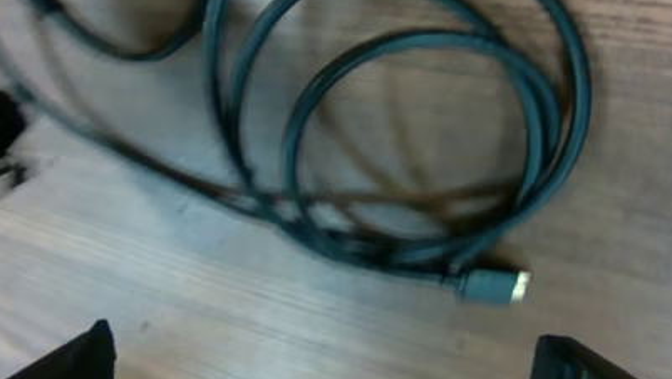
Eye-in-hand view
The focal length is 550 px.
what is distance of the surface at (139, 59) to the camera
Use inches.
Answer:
About 9.3 in.
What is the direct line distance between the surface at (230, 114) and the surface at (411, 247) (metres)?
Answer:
About 0.094 m.
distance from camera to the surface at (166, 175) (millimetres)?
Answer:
About 264 mm.
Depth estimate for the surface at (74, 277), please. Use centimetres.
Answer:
About 33.0 cm.
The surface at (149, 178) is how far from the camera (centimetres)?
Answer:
About 26.9 cm.
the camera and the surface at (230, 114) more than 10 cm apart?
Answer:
Yes.
